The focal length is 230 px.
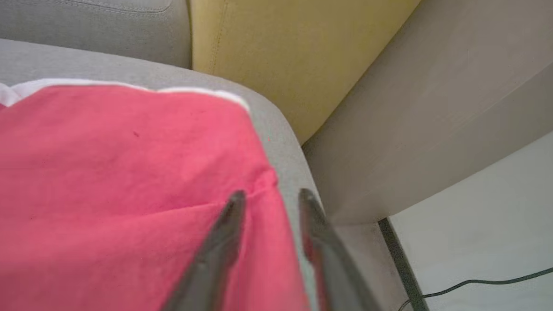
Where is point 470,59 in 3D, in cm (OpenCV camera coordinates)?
(27.2, -13.4, 33.6)

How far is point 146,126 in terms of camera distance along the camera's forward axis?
0.20 metres

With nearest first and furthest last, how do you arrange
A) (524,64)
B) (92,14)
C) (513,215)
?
(524,64) → (92,14) → (513,215)

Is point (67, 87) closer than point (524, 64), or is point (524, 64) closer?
point (67, 87)

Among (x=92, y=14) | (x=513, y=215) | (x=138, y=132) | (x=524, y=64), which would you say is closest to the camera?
(x=138, y=132)

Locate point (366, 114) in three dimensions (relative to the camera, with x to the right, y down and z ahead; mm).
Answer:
(185, -82, 492)

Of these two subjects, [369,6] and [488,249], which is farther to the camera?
[488,249]

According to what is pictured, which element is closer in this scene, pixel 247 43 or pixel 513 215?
pixel 247 43

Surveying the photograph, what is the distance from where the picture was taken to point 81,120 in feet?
0.60

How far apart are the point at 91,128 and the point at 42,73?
0.10 metres

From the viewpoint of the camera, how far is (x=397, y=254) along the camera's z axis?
680 millimetres

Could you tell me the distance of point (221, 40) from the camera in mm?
369

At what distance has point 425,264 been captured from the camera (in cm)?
60.5

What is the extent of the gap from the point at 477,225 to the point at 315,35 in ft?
1.78

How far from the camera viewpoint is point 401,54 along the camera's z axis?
42.8 cm

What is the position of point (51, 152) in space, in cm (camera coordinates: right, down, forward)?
(-16.1, -0.2, 15.6)

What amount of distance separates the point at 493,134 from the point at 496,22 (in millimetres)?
167

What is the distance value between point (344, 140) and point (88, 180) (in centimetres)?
48.5

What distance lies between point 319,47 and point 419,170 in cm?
29.1

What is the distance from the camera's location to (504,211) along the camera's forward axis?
0.47m

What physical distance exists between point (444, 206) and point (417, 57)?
1.283ft

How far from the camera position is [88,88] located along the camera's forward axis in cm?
20.4

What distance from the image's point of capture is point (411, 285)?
62.1 cm
